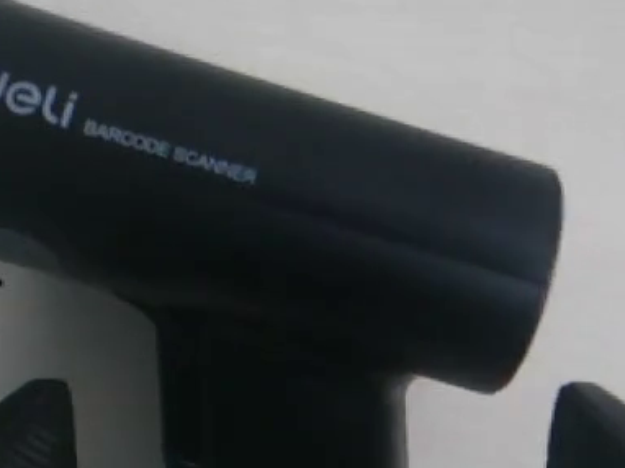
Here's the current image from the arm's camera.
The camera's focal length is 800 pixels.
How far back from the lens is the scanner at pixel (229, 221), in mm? approximately 111mm
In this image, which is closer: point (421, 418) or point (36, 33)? point (36, 33)
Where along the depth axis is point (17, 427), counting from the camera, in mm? approximately 97mm
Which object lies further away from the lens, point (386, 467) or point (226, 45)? point (226, 45)
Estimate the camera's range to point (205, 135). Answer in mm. approximately 110mm
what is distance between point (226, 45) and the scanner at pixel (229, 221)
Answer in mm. approximately 81mm
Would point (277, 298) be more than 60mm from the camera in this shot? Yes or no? yes
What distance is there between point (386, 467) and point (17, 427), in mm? approximately 58mm
